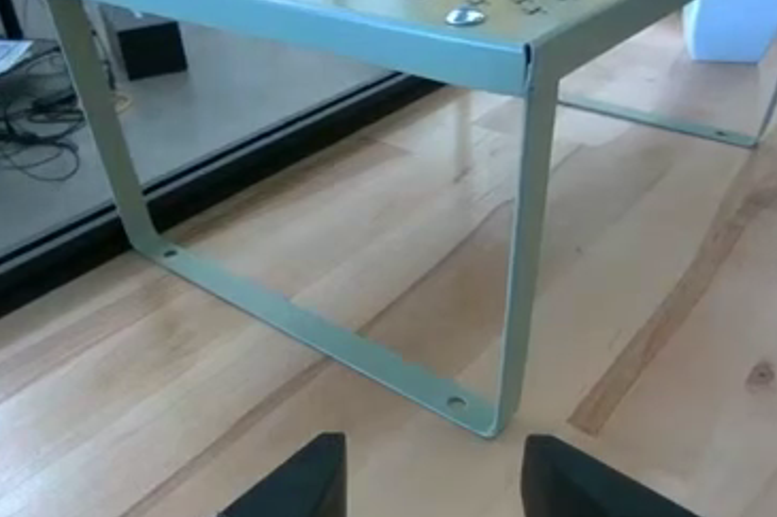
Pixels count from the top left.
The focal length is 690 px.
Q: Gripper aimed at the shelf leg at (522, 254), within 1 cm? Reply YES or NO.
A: NO
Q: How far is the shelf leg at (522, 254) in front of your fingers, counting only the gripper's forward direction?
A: About 9.3 cm
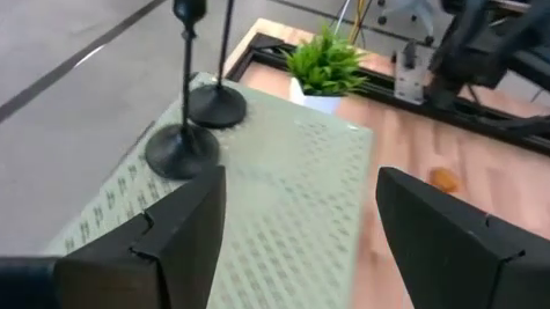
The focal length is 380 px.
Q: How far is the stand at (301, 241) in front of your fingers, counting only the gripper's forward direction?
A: About 16.0 cm
